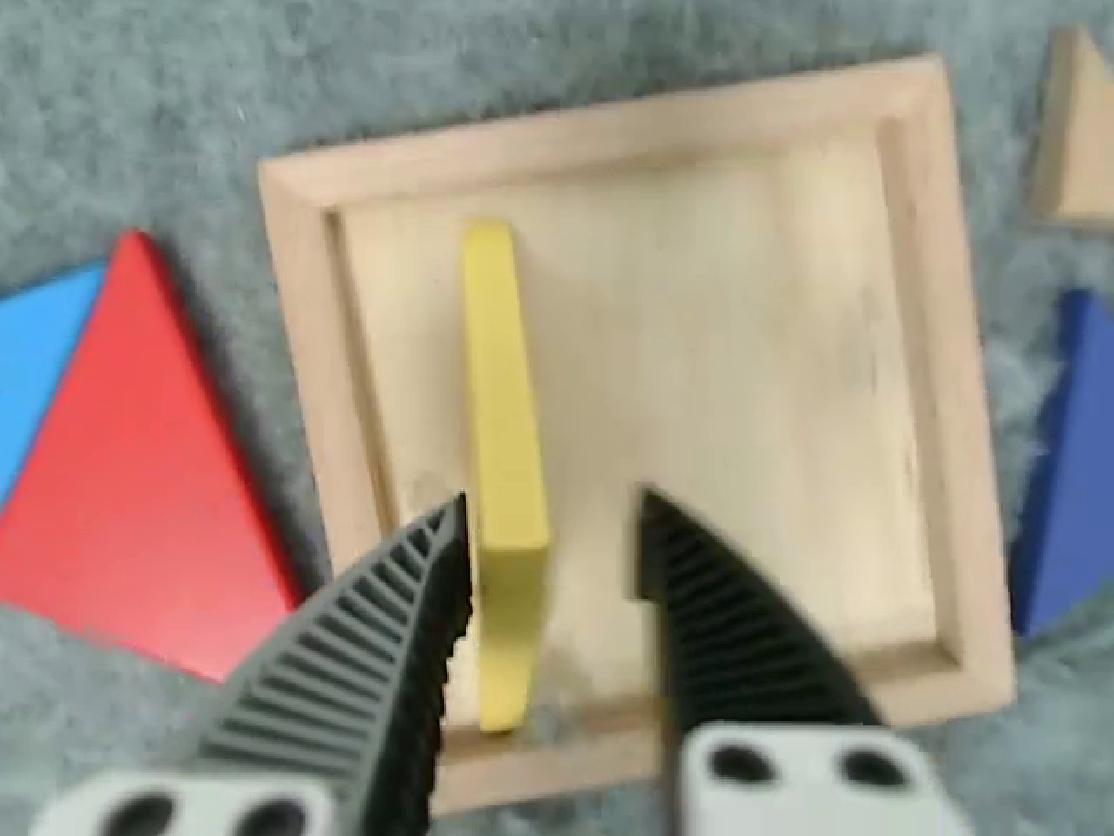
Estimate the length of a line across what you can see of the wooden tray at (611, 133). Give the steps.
Actual span: about 10.4 cm
Edge pixels: (319, 491), (985, 386)
Apparent span = sqrt((985 - 319)^2 + (491 - 386)^2) = 674 px
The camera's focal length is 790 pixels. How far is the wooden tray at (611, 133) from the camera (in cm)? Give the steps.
Depth = focal length * actual span / apparent span = 790 * 10.4 / 674 = 12.2 cm
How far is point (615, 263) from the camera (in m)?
0.122
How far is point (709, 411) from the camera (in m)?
0.126
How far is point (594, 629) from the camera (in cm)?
13.4
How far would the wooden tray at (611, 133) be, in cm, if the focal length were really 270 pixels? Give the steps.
Depth = focal length * actual span / apparent span = 270 * 10.4 / 674 = 4.2 cm
